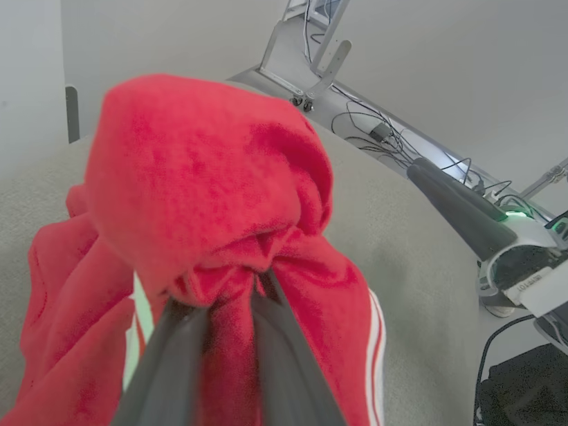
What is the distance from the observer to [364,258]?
420 mm

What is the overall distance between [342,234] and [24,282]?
1.083ft

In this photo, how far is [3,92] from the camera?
1.183 ft

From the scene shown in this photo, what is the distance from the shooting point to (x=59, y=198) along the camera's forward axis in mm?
300

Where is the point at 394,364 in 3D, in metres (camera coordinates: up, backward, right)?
(-0.142, -0.342, 0.102)

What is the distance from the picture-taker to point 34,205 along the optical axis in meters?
0.285

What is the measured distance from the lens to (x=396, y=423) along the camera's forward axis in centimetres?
30.6

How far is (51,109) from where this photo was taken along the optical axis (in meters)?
0.436

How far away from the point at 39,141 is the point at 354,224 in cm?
46.7

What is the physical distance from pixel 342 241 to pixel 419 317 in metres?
0.115

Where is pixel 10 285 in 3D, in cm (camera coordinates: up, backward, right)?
(-5.6, -22.9, -20.5)

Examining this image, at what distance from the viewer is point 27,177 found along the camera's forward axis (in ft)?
0.994

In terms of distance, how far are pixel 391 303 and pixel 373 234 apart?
9.9cm

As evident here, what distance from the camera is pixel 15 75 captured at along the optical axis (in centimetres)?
36.2

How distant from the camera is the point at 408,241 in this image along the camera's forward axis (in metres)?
0.495

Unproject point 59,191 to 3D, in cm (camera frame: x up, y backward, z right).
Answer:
(2.0, -30.5, -22.0)
